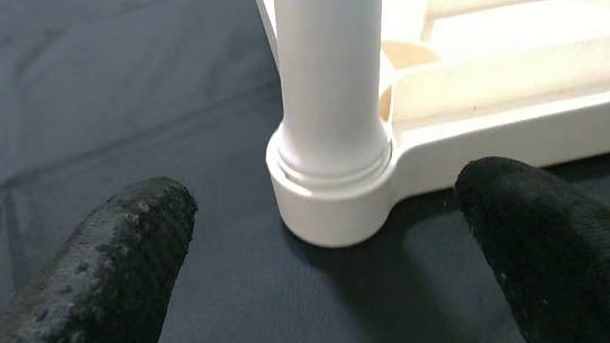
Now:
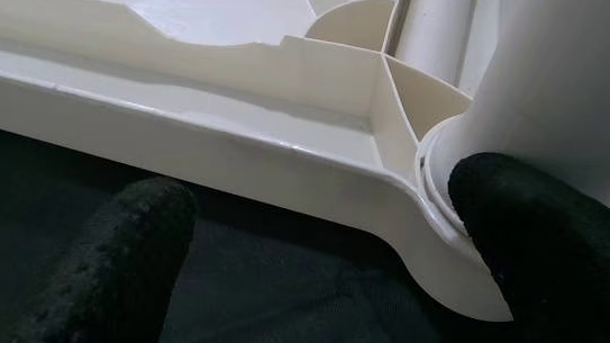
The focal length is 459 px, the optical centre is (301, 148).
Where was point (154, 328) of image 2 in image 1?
on the gripper
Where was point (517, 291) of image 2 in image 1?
on the gripper
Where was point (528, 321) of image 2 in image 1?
on the gripper
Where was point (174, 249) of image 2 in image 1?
on the gripper
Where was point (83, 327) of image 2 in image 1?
on the gripper
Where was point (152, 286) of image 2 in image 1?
on the gripper
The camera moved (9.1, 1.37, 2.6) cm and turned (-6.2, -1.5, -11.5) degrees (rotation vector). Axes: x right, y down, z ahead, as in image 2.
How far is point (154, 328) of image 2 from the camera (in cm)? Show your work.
Same point in image 1: it moves with the camera, so can't triangulate
Estimated depth: about 7.4 cm
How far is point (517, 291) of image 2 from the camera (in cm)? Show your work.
Same point in image 1: it moves with the camera, so can't triangulate
Estimated depth: about 7.7 cm
